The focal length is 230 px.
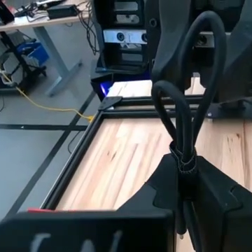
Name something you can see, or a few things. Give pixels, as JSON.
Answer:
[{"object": "bundled black cable", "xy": [184, 120]}]

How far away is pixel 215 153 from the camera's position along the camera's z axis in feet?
1.56

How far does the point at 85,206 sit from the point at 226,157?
12.56 inches

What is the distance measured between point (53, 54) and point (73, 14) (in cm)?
94.8

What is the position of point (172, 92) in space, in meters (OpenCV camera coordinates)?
(0.019, -0.014, 0.092)

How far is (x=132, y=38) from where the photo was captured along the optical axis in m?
0.16

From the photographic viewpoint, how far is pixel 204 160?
0.09 metres

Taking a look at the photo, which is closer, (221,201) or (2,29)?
(221,201)

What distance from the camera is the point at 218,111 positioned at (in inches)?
20.95

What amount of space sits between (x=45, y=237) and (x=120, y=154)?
535 mm

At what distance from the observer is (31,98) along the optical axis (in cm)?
283.4

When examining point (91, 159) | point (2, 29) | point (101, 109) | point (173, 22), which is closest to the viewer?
point (173, 22)

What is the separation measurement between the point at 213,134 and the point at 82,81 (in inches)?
97.04

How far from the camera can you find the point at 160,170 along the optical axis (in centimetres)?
8.6

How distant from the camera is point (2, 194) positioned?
185.7cm

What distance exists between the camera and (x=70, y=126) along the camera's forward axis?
2.22 meters

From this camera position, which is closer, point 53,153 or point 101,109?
point 101,109

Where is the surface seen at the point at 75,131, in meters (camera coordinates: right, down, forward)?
(-0.438, 0.048, 2.140)
